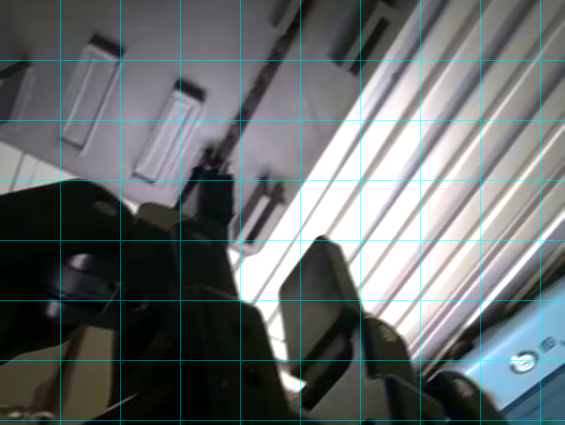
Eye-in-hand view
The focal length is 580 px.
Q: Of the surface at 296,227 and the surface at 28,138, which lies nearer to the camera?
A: the surface at 28,138
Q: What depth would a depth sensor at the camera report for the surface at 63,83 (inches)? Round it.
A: about 12 inches
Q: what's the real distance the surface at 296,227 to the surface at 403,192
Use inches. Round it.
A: about 3 inches
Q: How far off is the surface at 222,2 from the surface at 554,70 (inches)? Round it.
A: about 7 inches
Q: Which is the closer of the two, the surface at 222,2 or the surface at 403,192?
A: the surface at 222,2
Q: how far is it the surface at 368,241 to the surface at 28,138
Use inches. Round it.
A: about 8 inches
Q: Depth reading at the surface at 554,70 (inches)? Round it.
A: about 13 inches
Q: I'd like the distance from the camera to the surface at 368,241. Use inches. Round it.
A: about 14 inches
